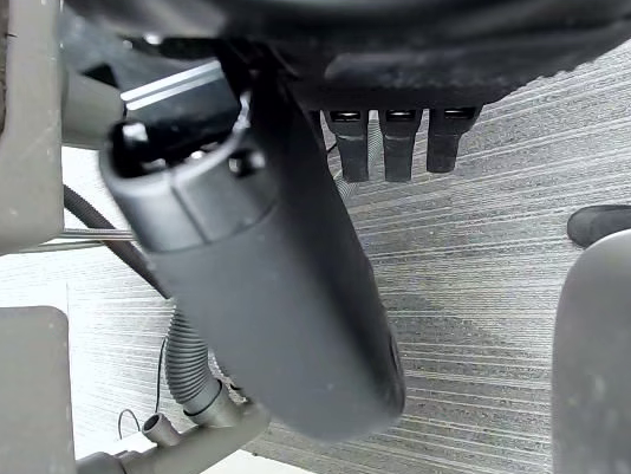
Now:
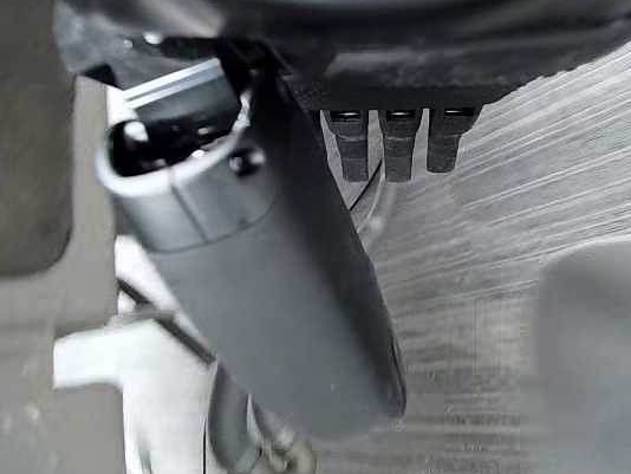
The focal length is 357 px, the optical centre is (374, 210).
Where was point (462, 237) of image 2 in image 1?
[443, 190]
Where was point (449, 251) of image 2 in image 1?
[428, 203]
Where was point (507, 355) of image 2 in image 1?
[470, 308]
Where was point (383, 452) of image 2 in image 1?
hidden
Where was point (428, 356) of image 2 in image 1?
[393, 302]
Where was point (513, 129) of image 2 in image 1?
hidden
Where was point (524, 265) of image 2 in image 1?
[500, 225]
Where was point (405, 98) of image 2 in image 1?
on the gripper
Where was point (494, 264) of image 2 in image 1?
[471, 221]
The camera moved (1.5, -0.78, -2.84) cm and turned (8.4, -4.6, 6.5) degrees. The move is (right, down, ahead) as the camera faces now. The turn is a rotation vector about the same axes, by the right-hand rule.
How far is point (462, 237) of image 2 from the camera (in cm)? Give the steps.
Same point in image 1: (443, 190)
Lens distortion: small
Corrected for the turn = (443, 190) rotated by (-8.4, 4.6, -6.5) degrees = (474, 233)
Shift in x = 474 - 462 = 12 px
Pixels from centre = 474 - 374 = 100 px
Depth = (focal length * move right - pixels from centre * move ahead) / shift = (357 * 1.5 - 100 * (-2.84)) / 12 = (535.5 - (-284)) / 12 = 819.5 / 12 = 68.3 cm
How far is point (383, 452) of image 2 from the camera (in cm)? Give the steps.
Same point in image 1: hidden, so can't triangulate
Depth by eye ≈ 73.9 cm
